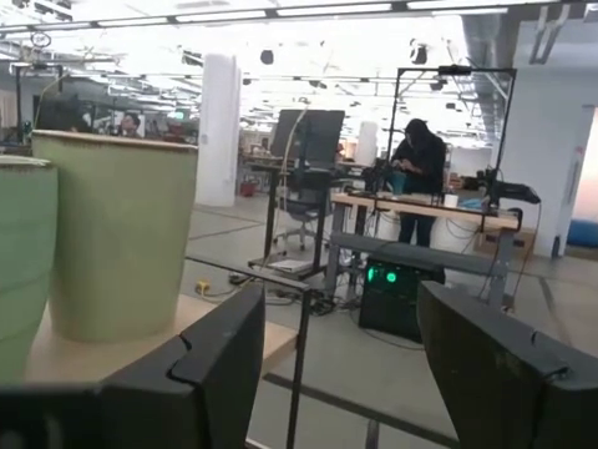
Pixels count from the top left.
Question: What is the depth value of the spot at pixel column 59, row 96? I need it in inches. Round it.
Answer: Approximately 185 inches.

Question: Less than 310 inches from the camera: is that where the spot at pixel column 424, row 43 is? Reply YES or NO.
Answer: YES.

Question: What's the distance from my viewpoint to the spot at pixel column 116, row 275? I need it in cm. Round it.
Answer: Approximately 23 centimetres.

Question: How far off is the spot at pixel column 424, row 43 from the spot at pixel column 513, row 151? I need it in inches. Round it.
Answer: Approximately 71 inches.

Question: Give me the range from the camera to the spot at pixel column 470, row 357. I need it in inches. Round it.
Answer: Approximately 3 inches.

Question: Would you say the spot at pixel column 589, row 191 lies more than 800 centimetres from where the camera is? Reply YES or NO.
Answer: NO.

